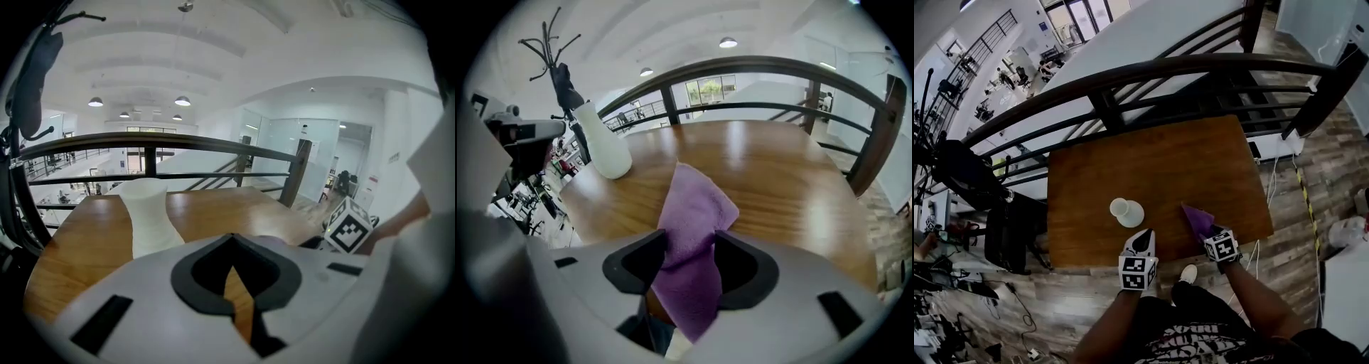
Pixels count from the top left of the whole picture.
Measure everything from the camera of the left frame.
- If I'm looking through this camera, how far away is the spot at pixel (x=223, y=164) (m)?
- The depth is 2.33 m.
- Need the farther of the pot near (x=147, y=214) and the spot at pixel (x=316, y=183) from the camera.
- Farther: the spot at pixel (x=316, y=183)
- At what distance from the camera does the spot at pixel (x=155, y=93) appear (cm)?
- Roughly 332 cm from the viewpoint.
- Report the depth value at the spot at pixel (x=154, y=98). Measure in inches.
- The depth is 140 in.
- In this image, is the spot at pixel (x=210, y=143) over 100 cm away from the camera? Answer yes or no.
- No
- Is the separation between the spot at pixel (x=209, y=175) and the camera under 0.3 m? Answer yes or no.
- No
